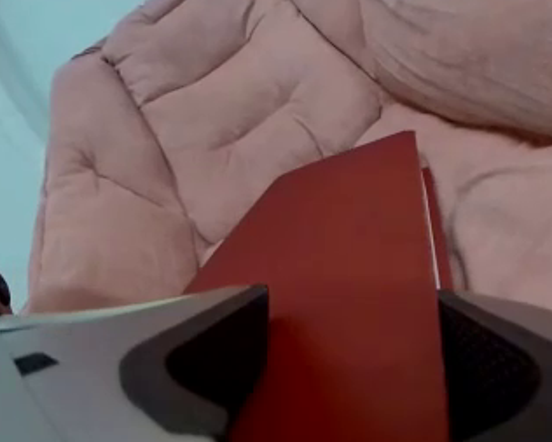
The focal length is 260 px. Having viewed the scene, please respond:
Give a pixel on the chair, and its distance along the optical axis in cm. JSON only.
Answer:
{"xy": [528, 55], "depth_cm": 8.4}

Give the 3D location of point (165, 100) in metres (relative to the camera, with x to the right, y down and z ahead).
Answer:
(-0.203, -0.198, 0.434)

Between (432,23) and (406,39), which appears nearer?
(432,23)

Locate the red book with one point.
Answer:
(341,369)

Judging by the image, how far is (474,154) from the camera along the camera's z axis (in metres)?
0.17

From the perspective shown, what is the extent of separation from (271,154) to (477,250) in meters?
0.31

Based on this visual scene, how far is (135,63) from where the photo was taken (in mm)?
414

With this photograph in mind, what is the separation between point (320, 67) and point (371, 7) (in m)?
0.13

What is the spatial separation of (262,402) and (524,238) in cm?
15.8

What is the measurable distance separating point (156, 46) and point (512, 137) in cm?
53.5

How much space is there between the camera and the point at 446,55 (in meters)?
0.15

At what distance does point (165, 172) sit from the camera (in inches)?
16.56

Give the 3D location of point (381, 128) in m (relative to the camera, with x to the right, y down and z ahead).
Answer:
(0.132, -0.117, 0.302)

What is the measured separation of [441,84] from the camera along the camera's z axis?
175 mm

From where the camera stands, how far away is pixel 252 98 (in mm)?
406

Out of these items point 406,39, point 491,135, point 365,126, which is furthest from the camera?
point 365,126

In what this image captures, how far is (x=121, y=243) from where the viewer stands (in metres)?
0.29

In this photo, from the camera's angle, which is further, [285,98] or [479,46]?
[285,98]

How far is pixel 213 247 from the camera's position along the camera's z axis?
15.10 inches
